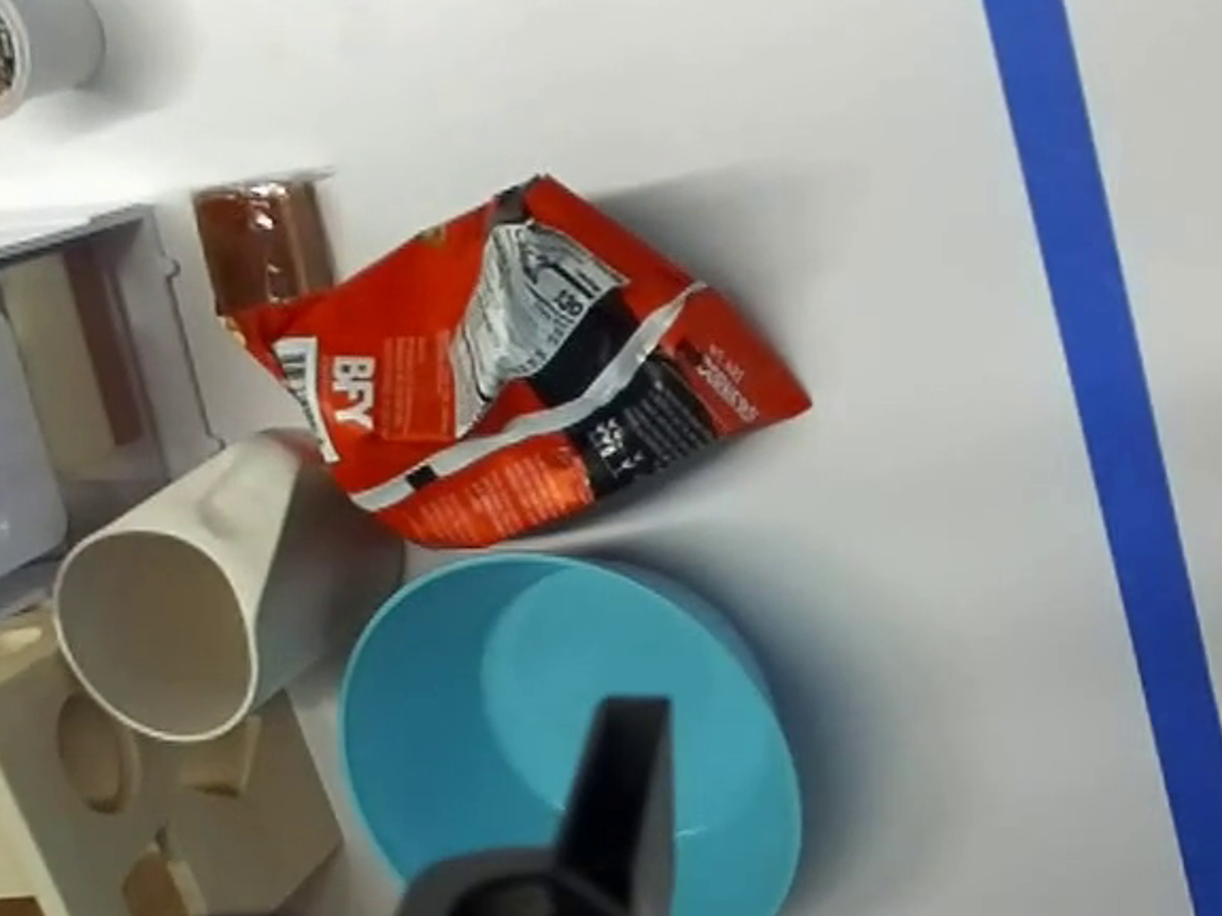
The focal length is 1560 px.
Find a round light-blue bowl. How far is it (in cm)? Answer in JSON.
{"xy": [517, 632], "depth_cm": 59.8}
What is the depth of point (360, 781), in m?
0.582
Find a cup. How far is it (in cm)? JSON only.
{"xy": [215, 596], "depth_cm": 56.4}
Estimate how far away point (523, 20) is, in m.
0.512
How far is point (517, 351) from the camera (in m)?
0.472
